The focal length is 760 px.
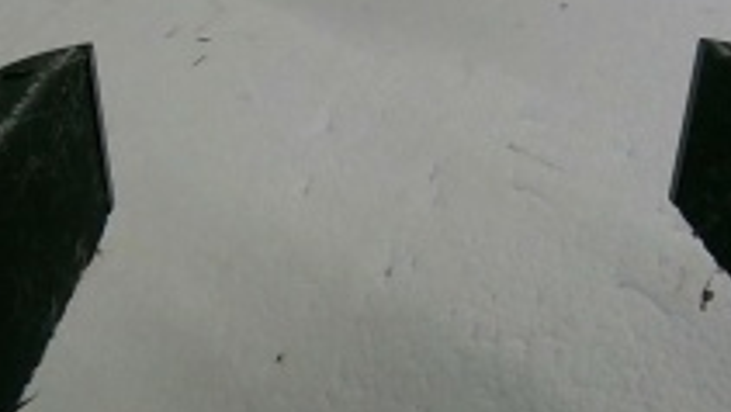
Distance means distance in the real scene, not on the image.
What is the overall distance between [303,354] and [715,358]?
7.5cm

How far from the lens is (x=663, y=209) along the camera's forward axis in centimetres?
16.2

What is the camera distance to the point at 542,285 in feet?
0.50

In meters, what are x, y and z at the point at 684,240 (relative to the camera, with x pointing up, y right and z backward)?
(-0.007, 0.065, -0.157)

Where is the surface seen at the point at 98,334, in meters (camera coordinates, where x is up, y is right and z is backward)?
(-0.025, -0.053, -0.150)

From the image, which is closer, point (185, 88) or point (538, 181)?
point (538, 181)

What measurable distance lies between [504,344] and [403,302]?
0.02 meters

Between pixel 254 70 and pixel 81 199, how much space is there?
101mm

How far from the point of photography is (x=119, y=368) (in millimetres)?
146

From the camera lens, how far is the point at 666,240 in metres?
0.16

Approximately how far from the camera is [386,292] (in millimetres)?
153

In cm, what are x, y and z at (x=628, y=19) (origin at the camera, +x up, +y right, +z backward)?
(4.9, 6.9, -19.7)

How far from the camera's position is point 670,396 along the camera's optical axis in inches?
5.48

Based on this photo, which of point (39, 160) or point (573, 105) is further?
point (573, 105)

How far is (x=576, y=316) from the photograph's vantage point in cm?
14.8

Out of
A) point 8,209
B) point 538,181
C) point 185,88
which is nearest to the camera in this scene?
point 8,209

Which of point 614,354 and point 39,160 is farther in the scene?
point 614,354

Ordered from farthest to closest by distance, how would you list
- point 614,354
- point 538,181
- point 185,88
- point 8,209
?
point 185,88, point 538,181, point 614,354, point 8,209

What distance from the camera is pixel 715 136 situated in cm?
9.9

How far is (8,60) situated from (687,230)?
17.4 cm

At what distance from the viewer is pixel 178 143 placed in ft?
0.58

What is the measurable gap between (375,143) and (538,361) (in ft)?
0.20

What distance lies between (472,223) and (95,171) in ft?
0.28
